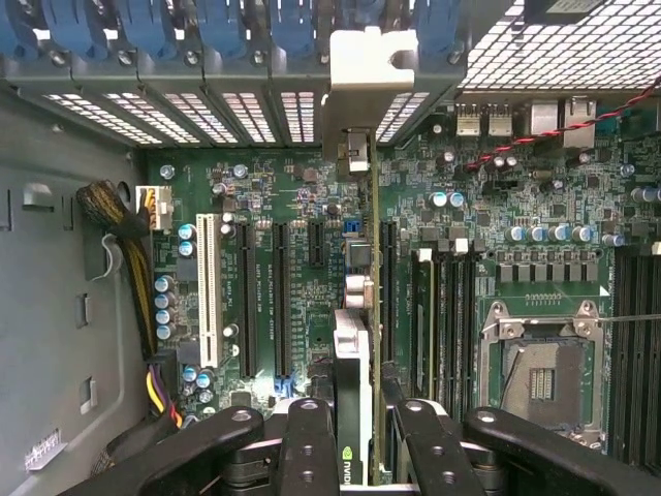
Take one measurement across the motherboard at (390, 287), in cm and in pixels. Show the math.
Physical size ≈ 27.3 cm
Endpoints: (156, 287), (617, 287)
Size in pixels = 617 - 156 = 461 px
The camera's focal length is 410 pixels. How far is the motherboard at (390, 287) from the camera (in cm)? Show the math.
Distance = focal length × physical size / size in pixels = 410 × 27.3 / 461 = 24.3 cm
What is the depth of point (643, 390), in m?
0.248
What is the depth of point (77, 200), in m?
0.166
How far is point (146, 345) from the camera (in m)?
0.232
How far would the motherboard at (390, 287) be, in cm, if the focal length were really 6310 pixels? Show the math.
Distance = focal length × physical size / size in pixels = 6310 × 27.3 / 461 = 373.7 cm
